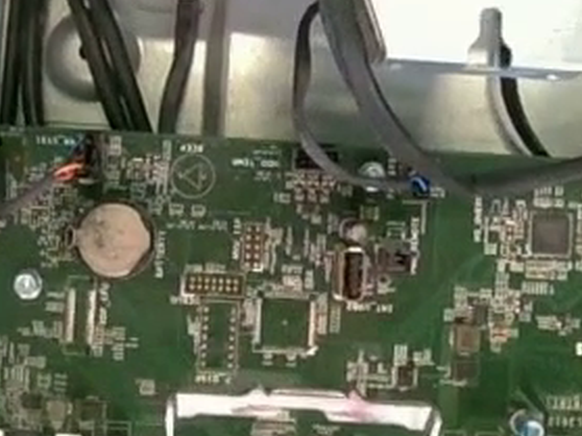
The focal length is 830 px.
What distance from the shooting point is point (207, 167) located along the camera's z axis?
0.232 meters

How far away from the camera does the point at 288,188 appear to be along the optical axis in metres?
0.233

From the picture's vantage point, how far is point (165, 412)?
0.231 m

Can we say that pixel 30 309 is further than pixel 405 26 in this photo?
Yes

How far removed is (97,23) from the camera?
238 mm

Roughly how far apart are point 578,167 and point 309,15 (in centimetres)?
8.9

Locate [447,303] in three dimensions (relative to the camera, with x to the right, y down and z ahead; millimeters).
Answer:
(44, 24, 237)

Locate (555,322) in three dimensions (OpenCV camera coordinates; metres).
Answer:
(0.075, 0.029, 0.239)

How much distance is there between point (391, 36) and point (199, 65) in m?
0.104

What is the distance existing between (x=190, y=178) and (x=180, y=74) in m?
0.034

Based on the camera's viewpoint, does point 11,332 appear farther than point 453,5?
Yes

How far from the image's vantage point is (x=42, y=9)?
0.798ft

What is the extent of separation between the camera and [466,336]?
0.235m

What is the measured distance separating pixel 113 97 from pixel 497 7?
125mm

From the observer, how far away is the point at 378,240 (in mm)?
235

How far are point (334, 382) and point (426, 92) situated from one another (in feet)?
0.295

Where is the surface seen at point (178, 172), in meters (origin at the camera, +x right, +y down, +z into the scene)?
(-0.032, -0.013, 0.231)

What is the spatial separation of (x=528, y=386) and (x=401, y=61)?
0.401 ft

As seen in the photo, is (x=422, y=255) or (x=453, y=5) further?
(x=422, y=255)

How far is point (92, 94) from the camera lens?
0.245 meters

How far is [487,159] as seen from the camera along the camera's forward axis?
236 mm
